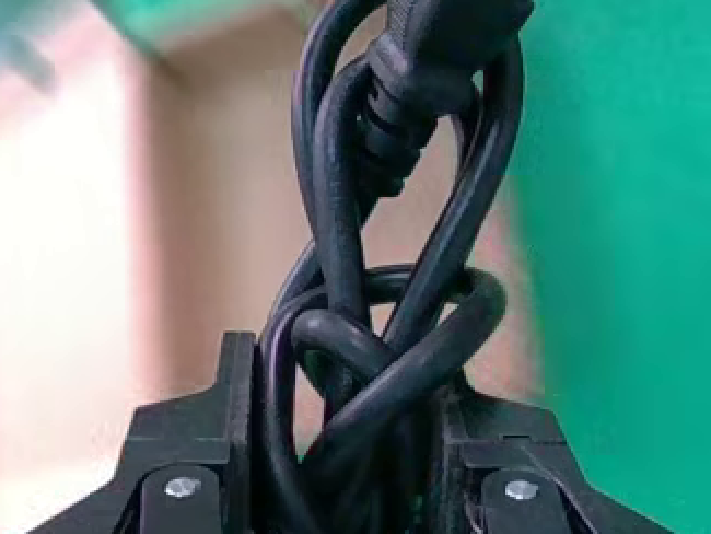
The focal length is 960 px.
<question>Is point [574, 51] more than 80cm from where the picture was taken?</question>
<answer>no</answer>
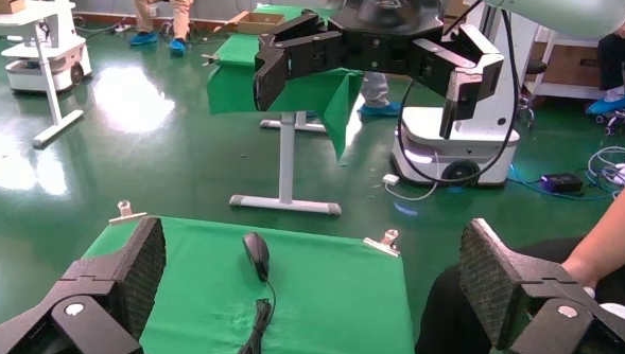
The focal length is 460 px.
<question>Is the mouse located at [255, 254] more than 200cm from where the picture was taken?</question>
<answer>no</answer>
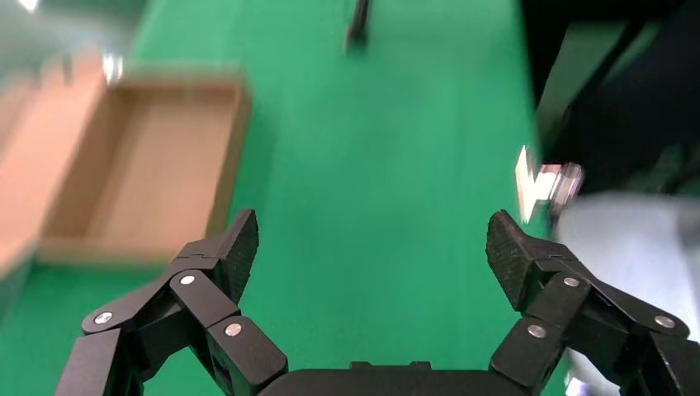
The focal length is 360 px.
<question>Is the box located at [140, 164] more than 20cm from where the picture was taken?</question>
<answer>yes</answer>
